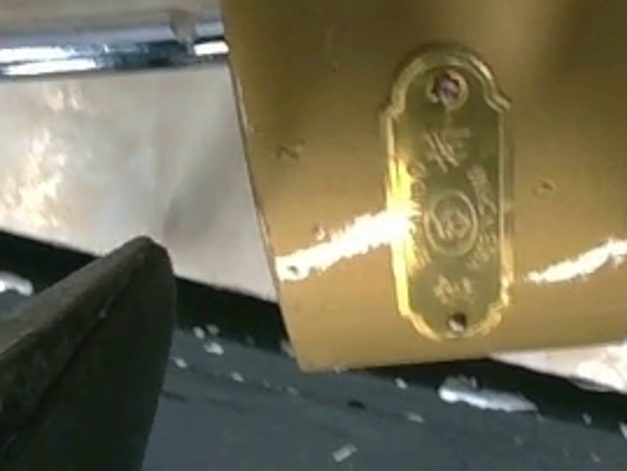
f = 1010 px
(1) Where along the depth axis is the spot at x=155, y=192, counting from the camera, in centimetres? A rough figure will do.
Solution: 15
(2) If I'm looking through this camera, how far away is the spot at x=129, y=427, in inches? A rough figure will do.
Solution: 5
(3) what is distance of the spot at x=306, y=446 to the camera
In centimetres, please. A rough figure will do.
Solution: 19
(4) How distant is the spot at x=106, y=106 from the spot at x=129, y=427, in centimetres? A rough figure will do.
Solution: 4
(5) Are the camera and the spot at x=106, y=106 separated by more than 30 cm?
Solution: No.
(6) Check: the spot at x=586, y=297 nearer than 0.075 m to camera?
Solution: No.
